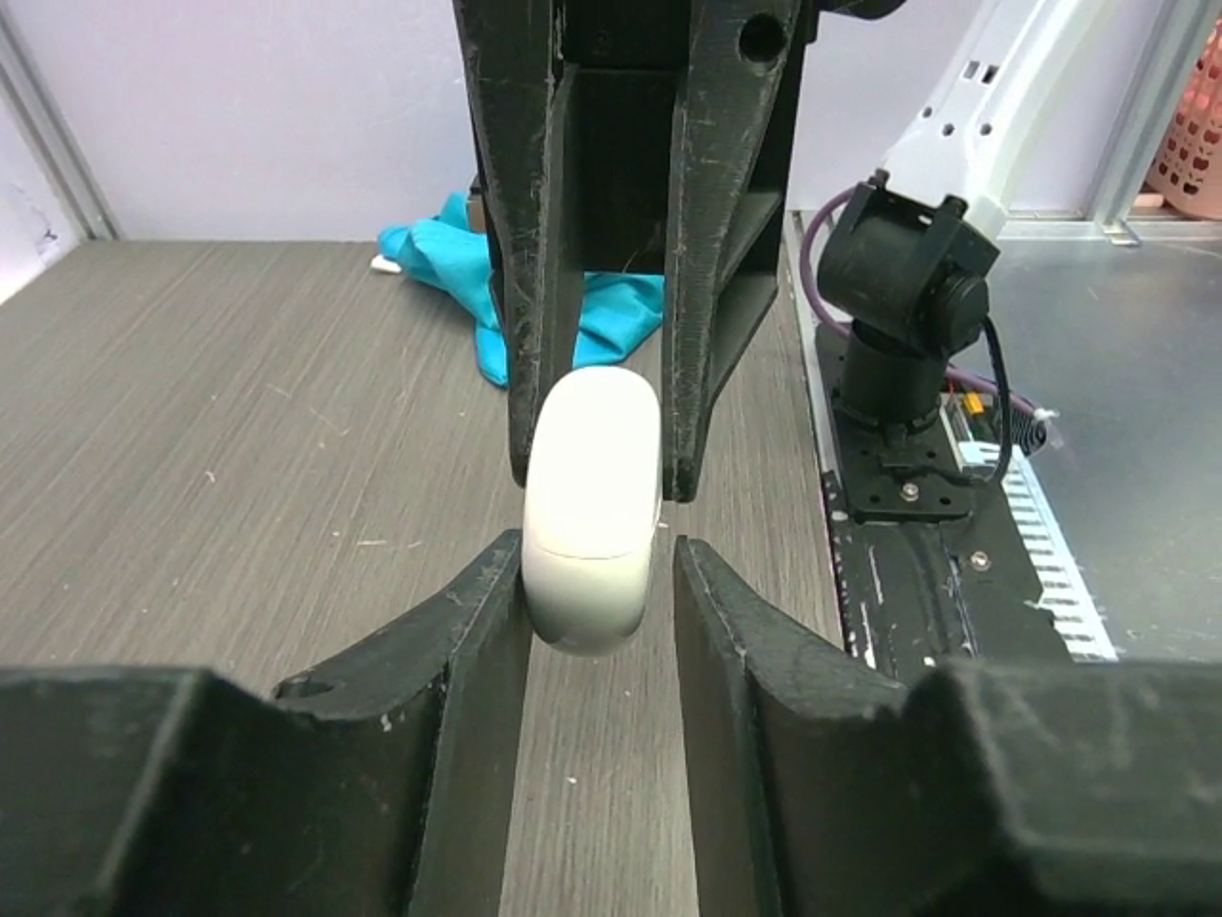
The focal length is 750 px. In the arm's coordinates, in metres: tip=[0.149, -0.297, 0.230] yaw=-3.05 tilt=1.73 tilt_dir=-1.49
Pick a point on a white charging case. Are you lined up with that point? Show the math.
White charging case: at (596, 453)
Where the gripper would land if lowered vertically: (599, 546)
Error right in the image ≈ 0.003 m
Error up in the image ≈ -0.014 m (measured parallel to the ground, though from here the point appears above the landing spot)
Image right, in the arm's axes = (cos(yaw), sin(yaw)) = (cos(-3.05), sin(-3.05)) = (-0.996, -0.091)
Image up, in the arm's axes = (-sin(yaw), cos(yaw)) = (0.091, -0.996)
Move = error right × image right + error up × image up = 0.003 × (-0.996, -0.091) + (-0.014) × (0.091, -0.996) = (-0.004, 0.014) m
Goal = tip + move = (0.149, -0.297) + (-0.004, 0.014) = (0.145, -0.283) m
Distance to move = √((-0.004)² + 0.014²) = 0.015 m
Lined up (within 0.02 m)? 0.015 < 0.02, so yes
